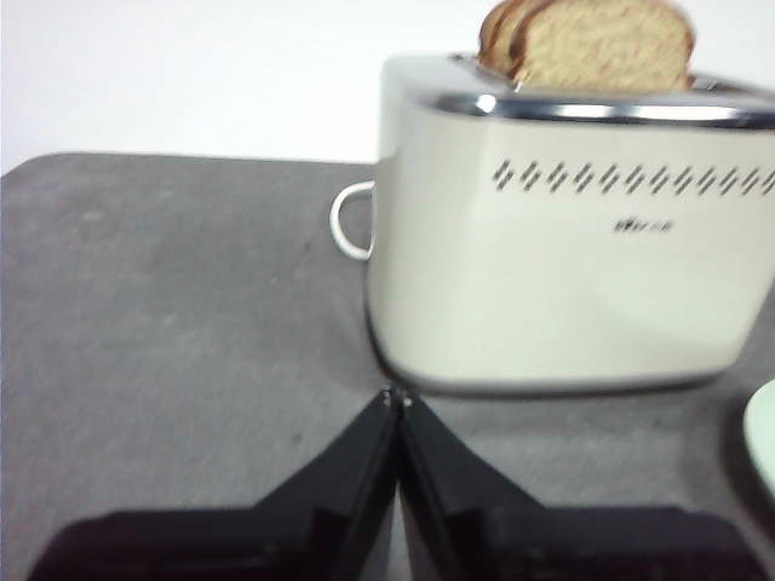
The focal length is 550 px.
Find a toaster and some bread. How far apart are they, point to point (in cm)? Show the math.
Toaster: pixel (569, 231), depth: about 28.1 cm
Bread: pixel (606, 46), depth: about 28.4 cm
Gap in the image plane: about 9.7 cm
Depth gap = 28.4 - 28.1 = 0.3 cm
Straight-line distance = sqrt(gap in the image plane^2 + depth gap^2) = sqrt(9.7^2 + 0.3^2) = 9.7 cm
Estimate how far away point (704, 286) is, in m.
0.31
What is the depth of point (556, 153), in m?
0.26
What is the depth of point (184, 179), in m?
0.67
